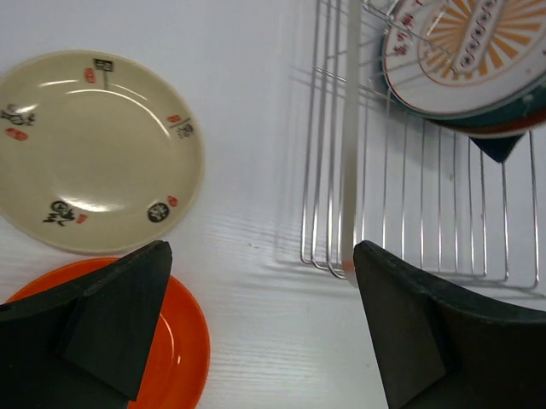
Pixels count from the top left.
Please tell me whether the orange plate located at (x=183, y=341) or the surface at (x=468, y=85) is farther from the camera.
the surface at (x=468, y=85)
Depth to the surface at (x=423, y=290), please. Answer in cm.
~8.7 centimeters
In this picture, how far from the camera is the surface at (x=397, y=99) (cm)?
~36.8 centimeters
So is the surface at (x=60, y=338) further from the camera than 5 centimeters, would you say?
yep
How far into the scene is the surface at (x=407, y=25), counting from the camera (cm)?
~37.7 centimeters
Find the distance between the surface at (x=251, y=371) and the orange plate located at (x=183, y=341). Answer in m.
~0.070 meters
